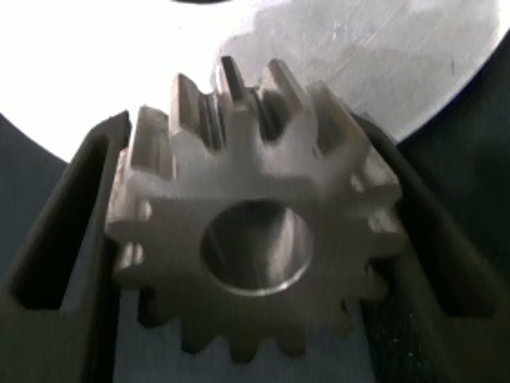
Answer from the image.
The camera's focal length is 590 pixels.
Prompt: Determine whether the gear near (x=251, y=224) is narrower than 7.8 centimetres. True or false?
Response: true

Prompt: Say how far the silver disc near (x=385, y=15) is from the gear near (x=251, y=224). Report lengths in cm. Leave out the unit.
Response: 5.5

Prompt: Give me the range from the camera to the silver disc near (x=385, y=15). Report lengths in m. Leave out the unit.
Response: 0.115

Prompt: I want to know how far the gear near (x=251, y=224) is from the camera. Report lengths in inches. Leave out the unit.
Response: 3.5

